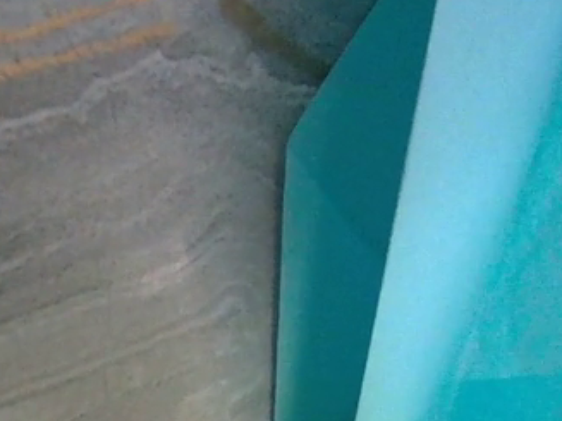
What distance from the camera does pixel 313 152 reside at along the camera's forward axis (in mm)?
75

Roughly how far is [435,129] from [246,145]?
0.02m

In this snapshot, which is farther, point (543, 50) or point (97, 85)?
point (543, 50)

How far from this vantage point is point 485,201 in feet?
0.28

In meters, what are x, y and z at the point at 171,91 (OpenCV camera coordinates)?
(-0.010, -0.011, 0.066)

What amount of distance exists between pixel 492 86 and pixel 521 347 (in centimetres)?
3.9

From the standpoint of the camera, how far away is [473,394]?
9.6cm

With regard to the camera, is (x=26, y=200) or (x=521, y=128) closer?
(x=26, y=200)

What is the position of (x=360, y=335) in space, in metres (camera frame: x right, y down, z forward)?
(0.009, 0.014, 0.075)

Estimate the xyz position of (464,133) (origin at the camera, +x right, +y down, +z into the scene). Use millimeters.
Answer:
(21, -9, 76)

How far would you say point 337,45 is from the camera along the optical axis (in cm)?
7.8

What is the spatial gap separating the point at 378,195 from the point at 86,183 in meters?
0.03

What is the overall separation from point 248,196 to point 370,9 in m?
0.03

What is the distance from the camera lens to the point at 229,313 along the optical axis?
3.00 inches

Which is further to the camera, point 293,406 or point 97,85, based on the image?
point 293,406

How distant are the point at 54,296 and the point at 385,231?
3.4cm

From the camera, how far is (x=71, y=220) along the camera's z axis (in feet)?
0.20

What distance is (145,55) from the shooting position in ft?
0.21

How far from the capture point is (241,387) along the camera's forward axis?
8.0 centimetres

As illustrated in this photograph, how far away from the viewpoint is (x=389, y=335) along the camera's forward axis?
77 mm

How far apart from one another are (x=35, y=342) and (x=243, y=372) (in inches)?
1.03
